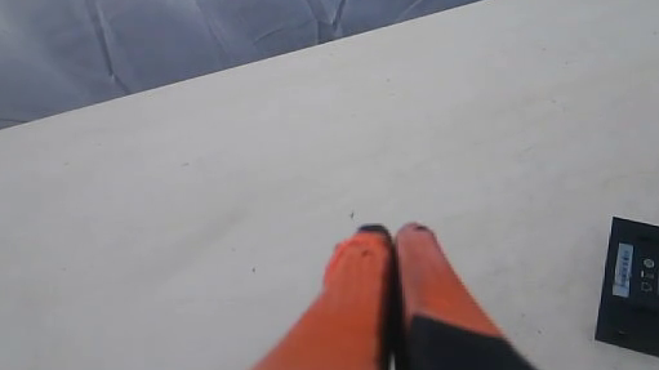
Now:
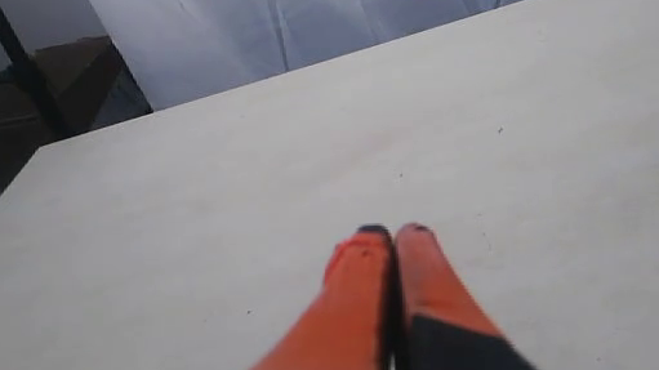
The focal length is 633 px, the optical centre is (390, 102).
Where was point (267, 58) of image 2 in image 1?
[87, 62]
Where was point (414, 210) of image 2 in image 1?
[268, 320]
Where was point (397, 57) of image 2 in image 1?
[242, 94]
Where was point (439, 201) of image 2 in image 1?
[293, 309]
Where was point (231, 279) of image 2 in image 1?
out of view
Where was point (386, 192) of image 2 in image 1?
[238, 293]
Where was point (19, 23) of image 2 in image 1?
out of view
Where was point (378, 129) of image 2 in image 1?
[225, 200]
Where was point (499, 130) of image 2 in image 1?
[350, 215]
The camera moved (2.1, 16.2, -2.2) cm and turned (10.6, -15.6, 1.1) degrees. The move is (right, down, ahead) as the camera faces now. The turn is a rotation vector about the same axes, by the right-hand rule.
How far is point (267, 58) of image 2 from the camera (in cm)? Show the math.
Match in image 1: (87, 62)
Lens distortion: small
With the camera's turn undone = (87, 62) rotated by (-10.6, 15.6, -1.1) degrees = (278, 182)
Parallax in y = 182 - 58 = 124 px
Pixels from centre = 182 - 102 = 80 px
Depth = (focal length · move down - pixels from centre · move ahead) / parallax = (633 · 16.2 - 80 · (-2.2)) / 124 = (10254.6 - (-176)) / 124 = 10430.6 / 124 = 84.1 cm
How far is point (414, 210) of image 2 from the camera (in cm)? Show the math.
Match in image 1: (268, 320)
Lens distortion: small
With the camera's turn undone = (268, 320) rotated by (-10.6, 15.6, -1.1) degrees = (445, 458)
Parallax in y = 458 - 210 = 248 px
Pixels from centre = 458 - 102 = 356 px
Depth = (focal length · move down - pixels from centre · move ahead) / parallax = (633 · 16.2 - 356 · (-2.2)) / 248 = (10254.6 - (-783.2)) / 248 = 11037.8 / 248 = 44.5 cm
